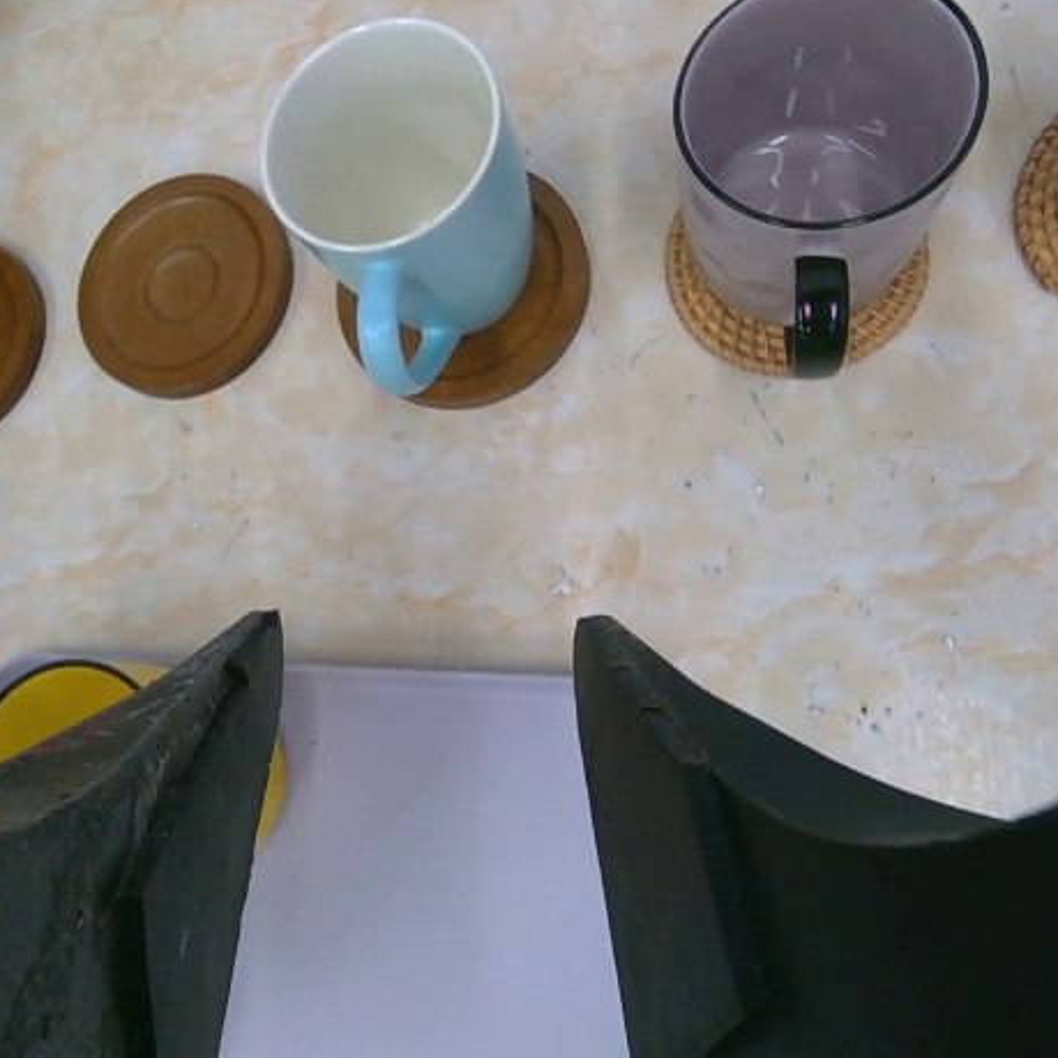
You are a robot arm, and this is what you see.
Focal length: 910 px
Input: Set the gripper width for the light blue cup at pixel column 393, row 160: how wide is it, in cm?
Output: 7.4 cm
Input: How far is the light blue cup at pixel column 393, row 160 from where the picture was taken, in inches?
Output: 13.7 in
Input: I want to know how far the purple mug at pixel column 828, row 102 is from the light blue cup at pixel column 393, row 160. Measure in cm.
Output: 16.1 cm
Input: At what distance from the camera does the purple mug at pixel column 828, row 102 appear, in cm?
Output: 32.2 cm
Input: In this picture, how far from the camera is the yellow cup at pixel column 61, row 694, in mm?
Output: 309 mm
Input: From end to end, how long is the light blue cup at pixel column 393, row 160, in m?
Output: 0.115 m
